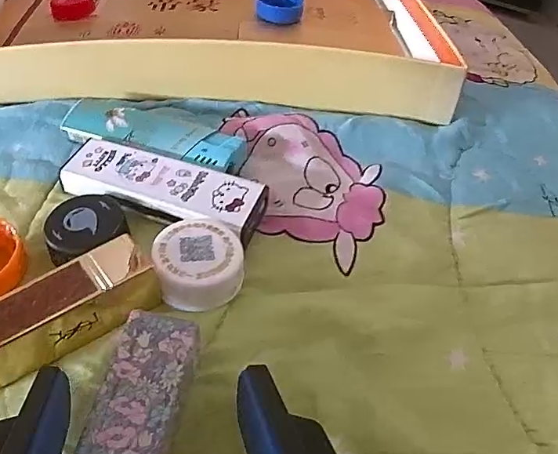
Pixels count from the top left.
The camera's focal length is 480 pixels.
**Question:** The white jar at (200, 263) — depth (centimetres)? Digits only.
**Answer:** 14.5

**Question:** Tell me how far into the scene the blue cap at (278, 6) sits, measured from the camera. Give it in centimetres. Digits only.
**Answer:** 29.9

**Question:** Tell me how far into the scene the surface at (418, 368) sits, measured from the camera. Give it in centimetres. Digits only.
**Answer:** 14.1

**Question:** How far does the camera sit from the white cartoon box at (163, 181) (centimetres)? Digits only.
**Answer:** 17.2

**Question:** In this image, which is closer: the gold box at (61, 322) or the black round tin at (86, 228)?
**Answer:** gold box

